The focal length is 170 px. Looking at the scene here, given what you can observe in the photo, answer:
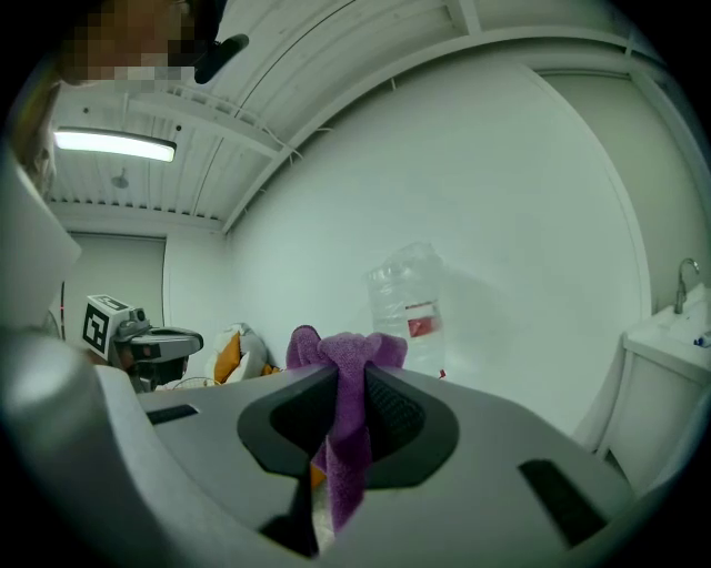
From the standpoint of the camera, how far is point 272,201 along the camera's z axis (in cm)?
173.2

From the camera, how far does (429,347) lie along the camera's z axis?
0.50 m

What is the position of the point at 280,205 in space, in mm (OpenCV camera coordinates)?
(-826, -828, 1623)

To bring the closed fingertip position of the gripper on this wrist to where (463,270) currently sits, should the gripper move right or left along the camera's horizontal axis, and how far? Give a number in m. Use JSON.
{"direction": "right", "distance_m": 0.517}

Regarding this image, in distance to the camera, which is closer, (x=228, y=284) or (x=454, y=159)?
(x=454, y=159)

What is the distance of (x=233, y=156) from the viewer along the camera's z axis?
139.1 cm

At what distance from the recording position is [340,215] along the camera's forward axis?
3.774 feet

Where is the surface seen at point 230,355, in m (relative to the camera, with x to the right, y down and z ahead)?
(-1.221, 0.709, 1.314)

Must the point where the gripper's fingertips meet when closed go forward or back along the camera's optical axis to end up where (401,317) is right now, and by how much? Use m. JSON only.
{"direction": "forward", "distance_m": 0.425}

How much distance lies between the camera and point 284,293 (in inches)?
59.16

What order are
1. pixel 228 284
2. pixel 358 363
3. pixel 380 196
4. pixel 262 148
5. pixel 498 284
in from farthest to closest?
pixel 228 284
pixel 262 148
pixel 380 196
pixel 498 284
pixel 358 363

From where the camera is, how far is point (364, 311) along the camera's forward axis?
101.6 centimetres

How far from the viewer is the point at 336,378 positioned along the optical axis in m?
0.09

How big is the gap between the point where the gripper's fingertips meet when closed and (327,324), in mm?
1132

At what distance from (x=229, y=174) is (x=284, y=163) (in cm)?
77.1

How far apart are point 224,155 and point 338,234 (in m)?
1.77

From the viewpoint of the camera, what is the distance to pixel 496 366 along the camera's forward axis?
1.977ft

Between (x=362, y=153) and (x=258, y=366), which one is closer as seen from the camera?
(x=362, y=153)

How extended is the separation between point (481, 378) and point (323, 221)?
1.41 meters

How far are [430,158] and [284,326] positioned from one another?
174.1 cm

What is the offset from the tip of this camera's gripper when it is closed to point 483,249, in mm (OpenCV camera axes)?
(602, -209, 563)

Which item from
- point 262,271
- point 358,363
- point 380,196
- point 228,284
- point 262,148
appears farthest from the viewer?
point 228,284

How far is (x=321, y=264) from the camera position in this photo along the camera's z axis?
123.7 cm

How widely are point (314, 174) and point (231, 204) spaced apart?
177.9 centimetres

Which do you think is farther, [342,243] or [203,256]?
[203,256]

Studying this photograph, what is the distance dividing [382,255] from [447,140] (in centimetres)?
80.4

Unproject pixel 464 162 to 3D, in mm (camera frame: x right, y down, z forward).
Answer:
(576, -642, 689)
